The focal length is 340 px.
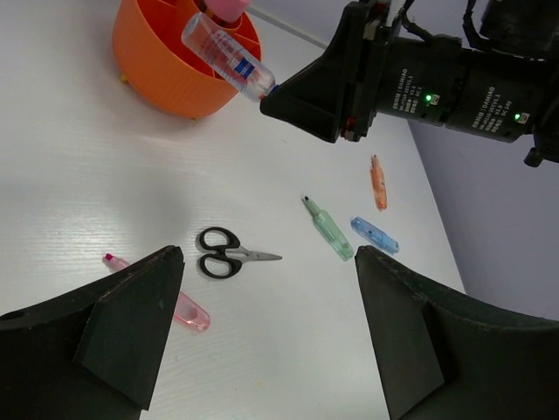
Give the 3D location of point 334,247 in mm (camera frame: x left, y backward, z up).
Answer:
(-79, -511, -48)

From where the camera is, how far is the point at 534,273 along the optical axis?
70.4 cm

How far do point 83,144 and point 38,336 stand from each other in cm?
31.3

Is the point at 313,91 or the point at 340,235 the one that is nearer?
the point at 313,91

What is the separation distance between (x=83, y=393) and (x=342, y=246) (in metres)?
0.459

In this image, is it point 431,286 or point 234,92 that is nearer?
point 431,286

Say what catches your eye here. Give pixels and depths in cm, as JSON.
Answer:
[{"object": "black-handled scissors", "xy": [227, 255], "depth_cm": 38.7}]

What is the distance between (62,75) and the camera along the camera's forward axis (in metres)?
0.334

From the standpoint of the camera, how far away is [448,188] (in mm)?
836

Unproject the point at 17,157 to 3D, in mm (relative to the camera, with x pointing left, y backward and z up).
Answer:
(225, -286, 49)

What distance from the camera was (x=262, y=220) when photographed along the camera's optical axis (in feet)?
1.440

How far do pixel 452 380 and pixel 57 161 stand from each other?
34.5 centimetres

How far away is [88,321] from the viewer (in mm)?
78

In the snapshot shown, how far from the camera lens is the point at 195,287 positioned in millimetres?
351

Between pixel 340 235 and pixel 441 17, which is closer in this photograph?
pixel 340 235

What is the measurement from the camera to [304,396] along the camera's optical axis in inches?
15.42

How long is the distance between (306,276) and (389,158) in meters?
0.387

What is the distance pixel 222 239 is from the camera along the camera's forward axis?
0.390m
